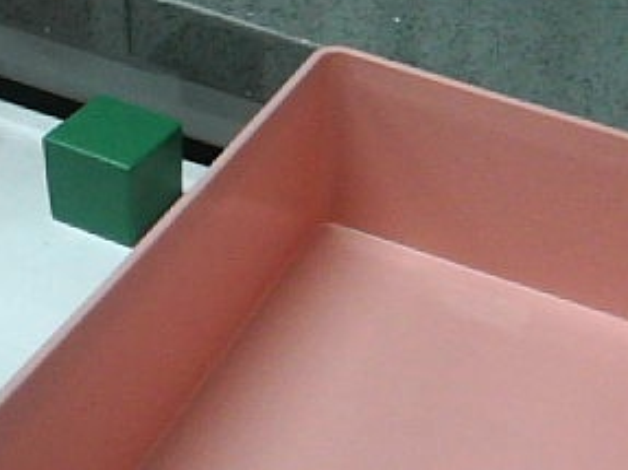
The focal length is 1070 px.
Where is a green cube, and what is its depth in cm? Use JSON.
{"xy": [112, 160], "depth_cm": 50.9}
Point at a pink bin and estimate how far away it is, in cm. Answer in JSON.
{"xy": [429, 283], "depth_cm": 54.1}
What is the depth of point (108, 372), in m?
0.383
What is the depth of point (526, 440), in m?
0.471
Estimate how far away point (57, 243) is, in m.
0.534
